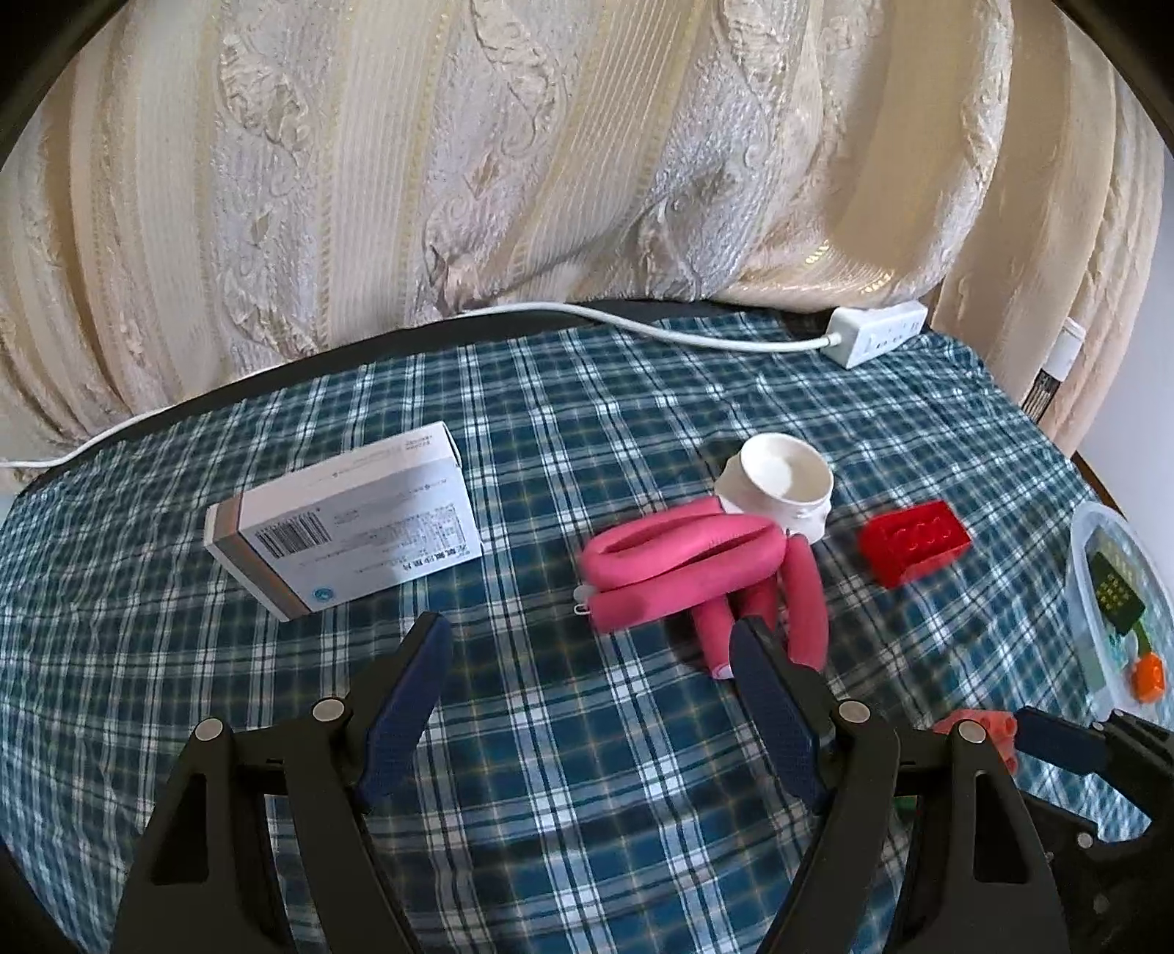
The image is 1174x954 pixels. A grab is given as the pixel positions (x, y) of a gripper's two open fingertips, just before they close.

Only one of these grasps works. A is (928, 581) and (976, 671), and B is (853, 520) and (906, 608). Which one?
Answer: B

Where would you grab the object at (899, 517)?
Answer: [[842, 511], [949, 605]]

